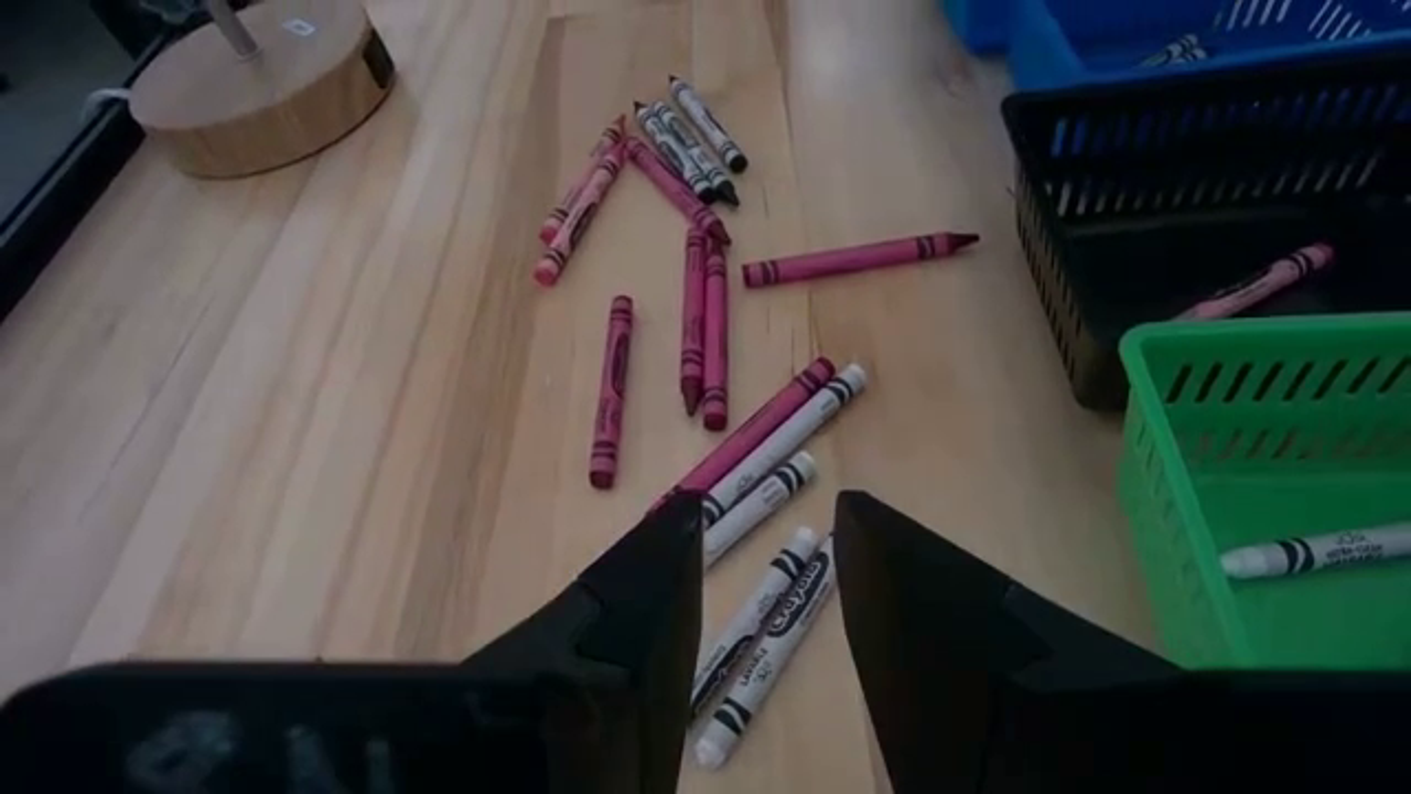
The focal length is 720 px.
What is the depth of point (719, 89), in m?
0.371
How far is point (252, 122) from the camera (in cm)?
36.9
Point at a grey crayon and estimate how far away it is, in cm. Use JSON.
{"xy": [684, 91], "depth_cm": 36.1}
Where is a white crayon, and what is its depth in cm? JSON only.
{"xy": [790, 561], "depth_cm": 20.8}
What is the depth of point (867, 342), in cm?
25.9
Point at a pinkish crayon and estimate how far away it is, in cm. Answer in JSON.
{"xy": [865, 256], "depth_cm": 27.7}
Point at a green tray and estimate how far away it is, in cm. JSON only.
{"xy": [1266, 455], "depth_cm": 20.1}
